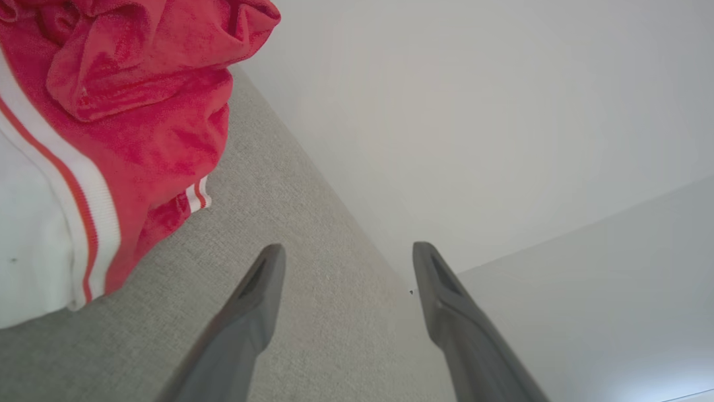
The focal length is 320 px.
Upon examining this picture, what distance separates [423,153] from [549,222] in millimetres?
334

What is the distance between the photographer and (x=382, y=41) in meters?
0.541

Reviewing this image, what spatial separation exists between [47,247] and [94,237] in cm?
1.5

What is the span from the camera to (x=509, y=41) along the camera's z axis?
527 millimetres

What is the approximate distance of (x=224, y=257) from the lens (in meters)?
0.205

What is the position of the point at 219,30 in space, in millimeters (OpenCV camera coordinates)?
(-81, -101, 186)

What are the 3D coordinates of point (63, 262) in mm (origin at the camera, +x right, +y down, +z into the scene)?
(-109, 23, 115)

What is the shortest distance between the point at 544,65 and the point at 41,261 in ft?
2.171

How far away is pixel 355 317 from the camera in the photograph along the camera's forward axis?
0.989 feet

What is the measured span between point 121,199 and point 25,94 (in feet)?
0.242

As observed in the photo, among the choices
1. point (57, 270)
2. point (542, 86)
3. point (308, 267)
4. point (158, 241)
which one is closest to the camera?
point (57, 270)

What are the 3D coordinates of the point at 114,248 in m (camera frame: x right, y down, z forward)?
(-0.098, 0.019, 0.127)

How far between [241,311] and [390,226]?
683 millimetres

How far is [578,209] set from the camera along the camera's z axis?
2.281 feet

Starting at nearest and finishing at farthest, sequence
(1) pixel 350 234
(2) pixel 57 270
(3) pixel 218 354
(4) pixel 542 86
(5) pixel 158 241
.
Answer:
(3) pixel 218 354 < (2) pixel 57 270 < (5) pixel 158 241 < (1) pixel 350 234 < (4) pixel 542 86

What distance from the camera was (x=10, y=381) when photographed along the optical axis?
0.106 m

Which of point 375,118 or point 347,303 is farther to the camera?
point 375,118

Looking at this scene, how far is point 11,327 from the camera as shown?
112 millimetres

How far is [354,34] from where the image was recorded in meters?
0.538

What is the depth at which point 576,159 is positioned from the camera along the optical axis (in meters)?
0.631

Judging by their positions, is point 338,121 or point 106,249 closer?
point 106,249

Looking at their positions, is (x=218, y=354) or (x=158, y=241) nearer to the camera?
(x=218, y=354)

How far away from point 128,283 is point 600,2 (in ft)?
2.220
